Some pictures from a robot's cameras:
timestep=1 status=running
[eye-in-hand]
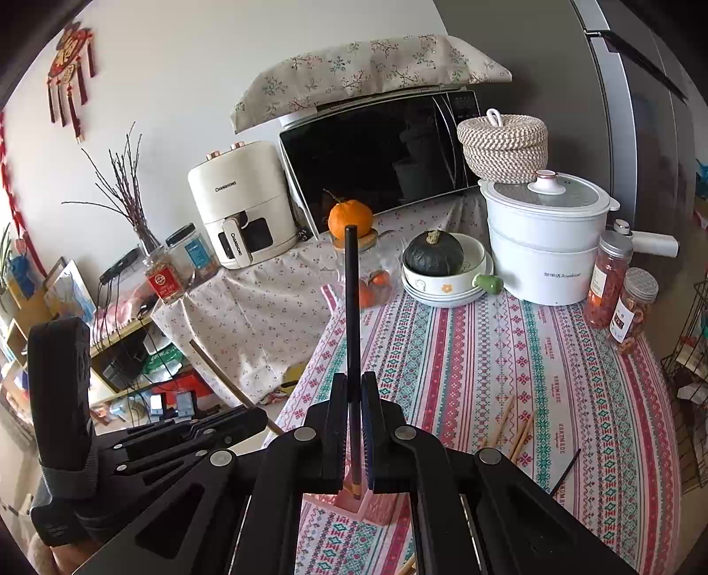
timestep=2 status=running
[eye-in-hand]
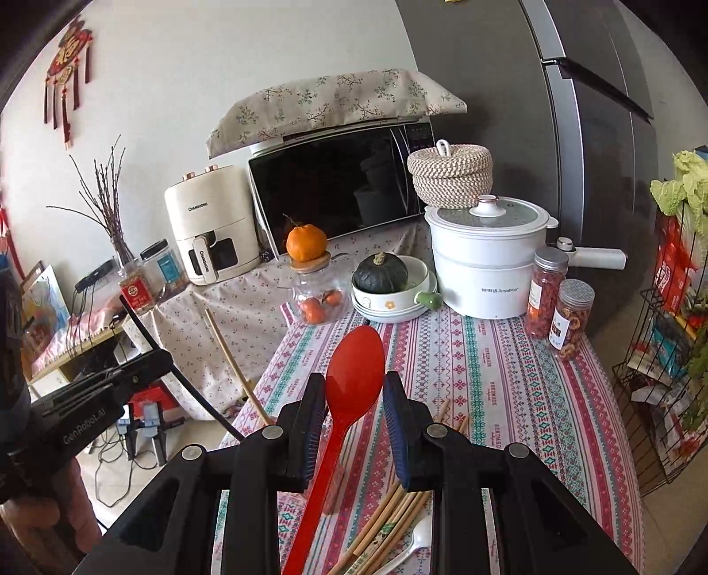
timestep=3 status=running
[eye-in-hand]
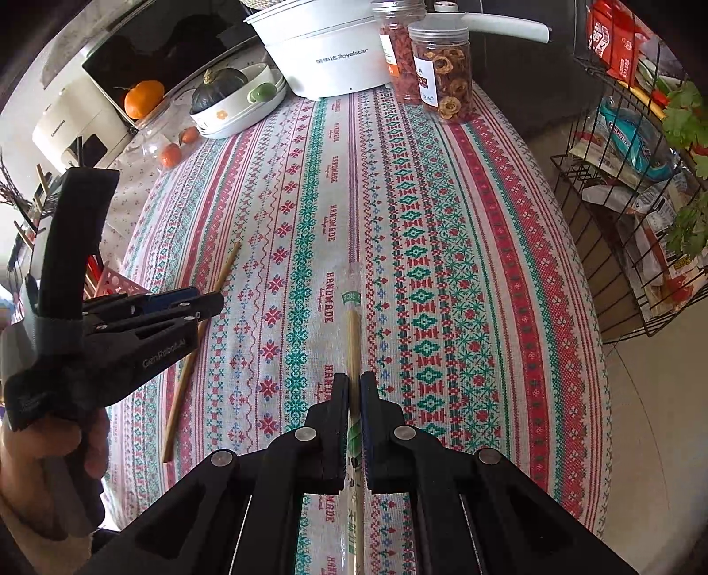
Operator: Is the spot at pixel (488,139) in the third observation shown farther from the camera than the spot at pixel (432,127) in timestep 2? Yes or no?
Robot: no
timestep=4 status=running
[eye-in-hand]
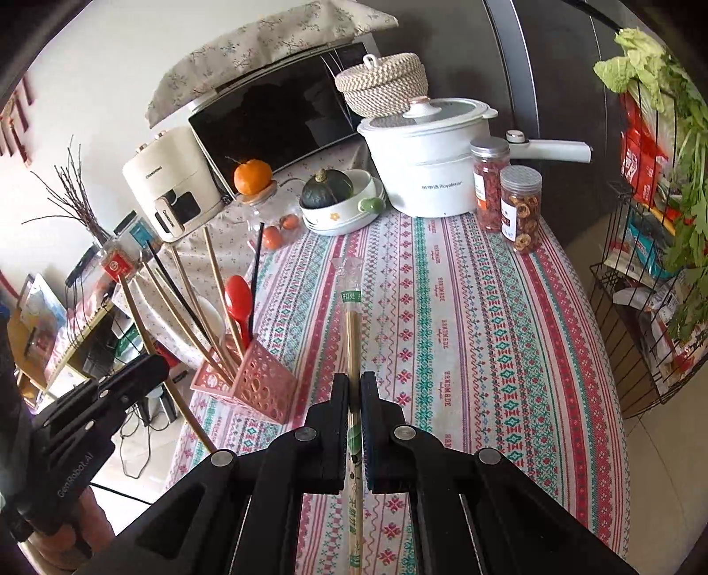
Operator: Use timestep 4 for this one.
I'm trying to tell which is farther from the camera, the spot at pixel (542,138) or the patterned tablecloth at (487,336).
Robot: the spot at pixel (542,138)
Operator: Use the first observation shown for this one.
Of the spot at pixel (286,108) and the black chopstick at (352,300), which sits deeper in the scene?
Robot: the spot at pixel (286,108)
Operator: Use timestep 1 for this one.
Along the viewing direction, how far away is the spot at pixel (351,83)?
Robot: ~14.9 in
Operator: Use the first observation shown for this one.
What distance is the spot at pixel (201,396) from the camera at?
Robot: ~34.7 in
